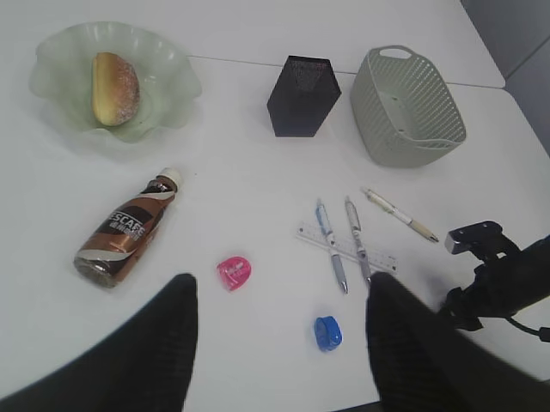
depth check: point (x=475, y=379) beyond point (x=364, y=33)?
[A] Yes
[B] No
[B] No
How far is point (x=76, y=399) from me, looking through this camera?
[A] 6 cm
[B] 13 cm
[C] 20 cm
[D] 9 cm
[A] 6 cm
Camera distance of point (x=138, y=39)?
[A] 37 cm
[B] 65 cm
[B] 65 cm
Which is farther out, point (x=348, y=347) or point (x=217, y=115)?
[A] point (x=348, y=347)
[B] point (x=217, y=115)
[B] point (x=217, y=115)
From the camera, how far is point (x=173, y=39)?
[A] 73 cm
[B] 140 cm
[A] 73 cm
